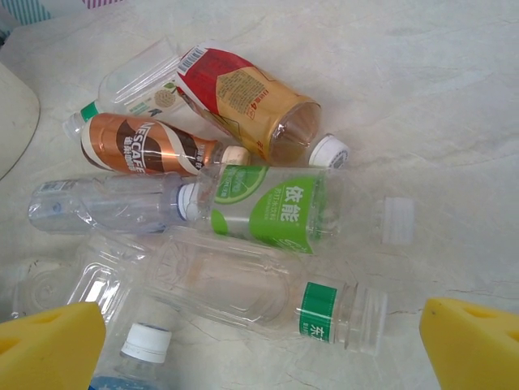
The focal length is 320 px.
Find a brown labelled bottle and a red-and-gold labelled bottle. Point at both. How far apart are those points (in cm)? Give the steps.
Brown labelled bottle: pixel (150, 146), depth ≈ 28.9 cm
Red-and-gold labelled bottle: pixel (243, 89), depth ≈ 26.5 cm
Offset in the image plane ≈ 9.6 cm
Depth offset = 28.9 − 26.5 = 2.4 cm
Straight-line distance = √(offset in the image plane² + depth offset²) = √(9.6² + 2.4²) = 9.9 cm
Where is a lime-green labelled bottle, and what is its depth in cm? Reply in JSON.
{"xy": [272, 207], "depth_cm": 22.0}
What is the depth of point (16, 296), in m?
0.326
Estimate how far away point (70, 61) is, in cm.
50.4
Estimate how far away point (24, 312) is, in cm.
31.4
